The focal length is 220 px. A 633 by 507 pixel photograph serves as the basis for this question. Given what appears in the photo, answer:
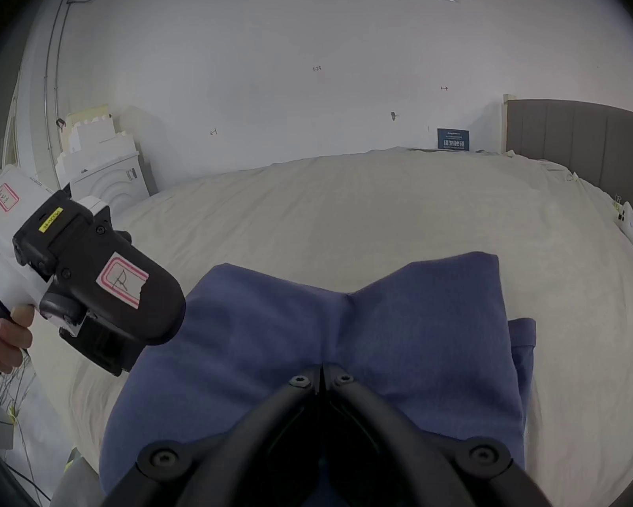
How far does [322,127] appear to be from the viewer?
1.02 m

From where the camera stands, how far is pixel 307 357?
122 mm

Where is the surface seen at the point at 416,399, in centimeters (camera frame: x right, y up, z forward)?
(5.1, -7.5, 9.2)

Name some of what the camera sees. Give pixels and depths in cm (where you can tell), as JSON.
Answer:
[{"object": "blue cloth", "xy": [355, 334], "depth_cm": 12.6}, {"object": "white wall", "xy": [315, 46]}]

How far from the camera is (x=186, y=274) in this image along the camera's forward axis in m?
0.25

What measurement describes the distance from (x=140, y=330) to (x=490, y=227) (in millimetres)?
351

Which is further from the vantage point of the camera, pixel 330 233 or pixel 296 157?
pixel 296 157

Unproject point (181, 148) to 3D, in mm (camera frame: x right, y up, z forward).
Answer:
(-874, 689, 1188)

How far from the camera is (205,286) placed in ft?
0.51

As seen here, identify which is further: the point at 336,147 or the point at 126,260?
the point at 336,147

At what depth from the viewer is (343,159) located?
0.77m

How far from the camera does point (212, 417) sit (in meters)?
0.09

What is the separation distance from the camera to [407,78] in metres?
0.81

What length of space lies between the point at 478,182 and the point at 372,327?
0.44 m

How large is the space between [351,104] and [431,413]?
1.18 m

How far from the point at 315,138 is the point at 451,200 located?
0.92 metres

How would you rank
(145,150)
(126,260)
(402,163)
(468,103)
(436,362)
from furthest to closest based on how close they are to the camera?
(145,150) > (468,103) > (402,163) > (436,362) > (126,260)

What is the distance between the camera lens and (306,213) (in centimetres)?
34.4
